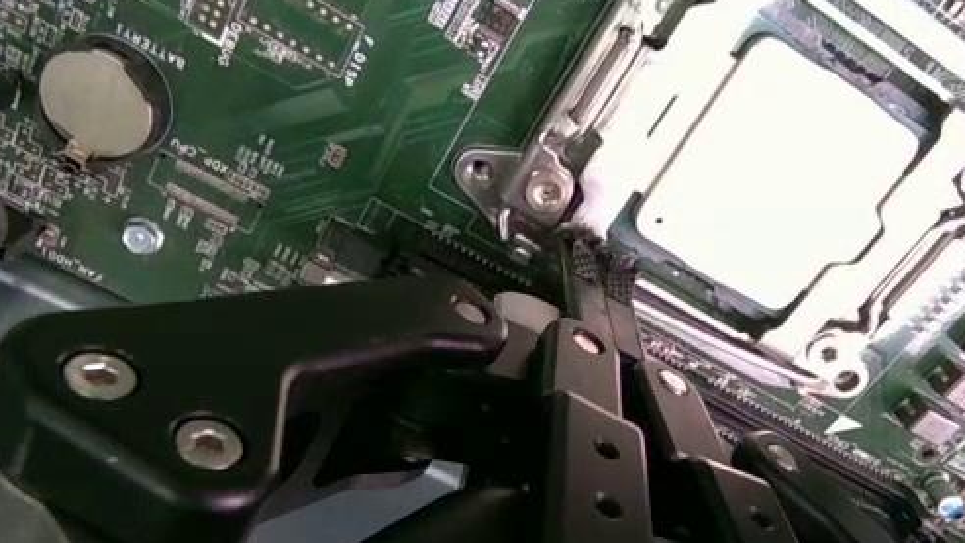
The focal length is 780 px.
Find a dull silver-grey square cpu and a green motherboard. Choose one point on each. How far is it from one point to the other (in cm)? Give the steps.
Dull silver-grey square cpu: at (781, 157), depth ~ 14.1 cm
Green motherboard: at (391, 40), depth ~ 13.9 cm
Gap in the image plane ~ 7.4 cm
Depth gap = 14.1 - 13.9 = 0.2 cm
Total distance = sqrt(gap in the image plane**2 + depth gap**2) = sqrt(7.4**2 + 0.2**2) = 7.4 cm
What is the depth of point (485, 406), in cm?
11.1
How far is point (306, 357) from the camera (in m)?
0.089
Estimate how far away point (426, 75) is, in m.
0.142
